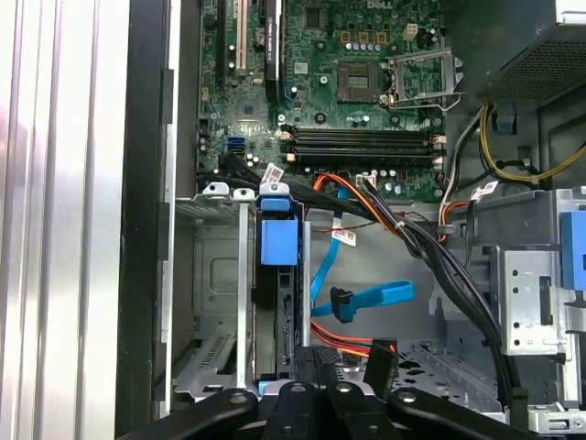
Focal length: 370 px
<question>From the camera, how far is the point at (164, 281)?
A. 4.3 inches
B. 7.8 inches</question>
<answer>B</answer>
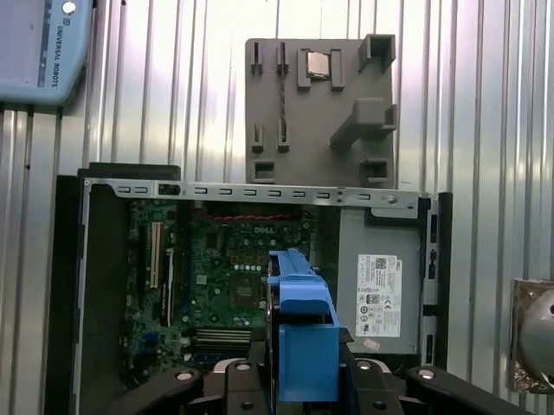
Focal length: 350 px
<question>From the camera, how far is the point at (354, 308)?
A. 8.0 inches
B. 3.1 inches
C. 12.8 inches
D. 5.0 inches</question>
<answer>C</answer>
